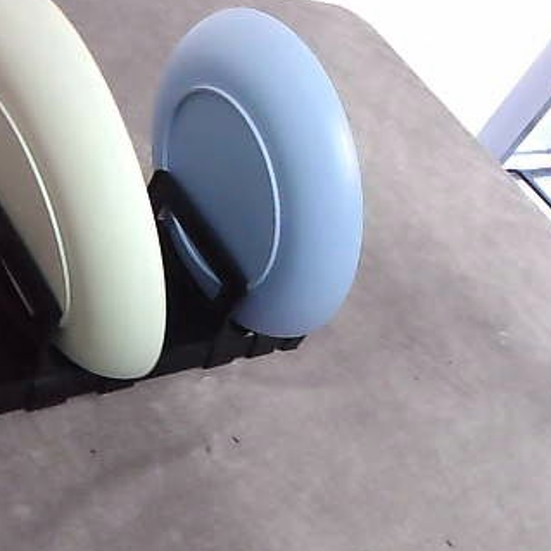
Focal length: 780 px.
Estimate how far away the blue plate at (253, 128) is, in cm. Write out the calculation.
True span ≈ 18.3 cm
Edge pixels: (193, 28), (339, 307)
Span in pixels = √((339 - 193)² + (307 - 28)²) = 315 px
Distance from the camera = focal length × true span / span in pixels = 780 × 18.3 / 315 = 45.3 cm
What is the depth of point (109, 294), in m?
0.349
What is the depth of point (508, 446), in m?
0.649
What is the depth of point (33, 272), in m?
0.399
